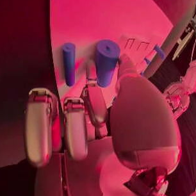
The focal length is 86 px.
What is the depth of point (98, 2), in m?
0.074
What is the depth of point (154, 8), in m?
0.127
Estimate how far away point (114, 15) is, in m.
0.096
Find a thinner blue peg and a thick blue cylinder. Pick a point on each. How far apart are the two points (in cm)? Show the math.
Thinner blue peg: pixel (69, 62), depth ≈ 9.1 cm
Thick blue cylinder: pixel (106, 61), depth ≈ 10.9 cm
Difference in the image plane ≈ 4.3 cm
Depth difference = 10.9 - 9.1 = 1.8 cm
Distance = sqrt(difference in the image plane^2 + depth difference^2) = sqrt(4.3^2 + 1.8^2) = 4.7 cm
